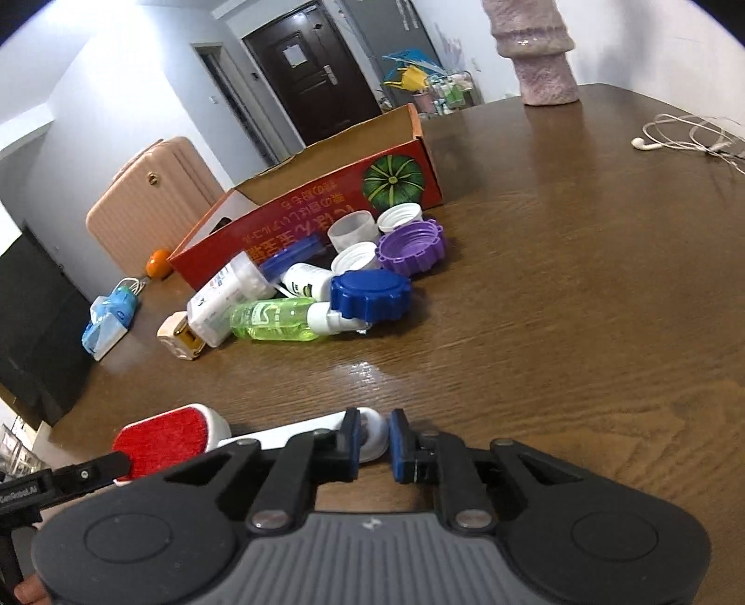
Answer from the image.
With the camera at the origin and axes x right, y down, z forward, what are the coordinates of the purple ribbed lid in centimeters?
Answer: (3.9, -6.5, 25.5)
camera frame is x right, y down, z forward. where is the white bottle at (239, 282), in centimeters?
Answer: (-12.1, -4.5, 29.3)
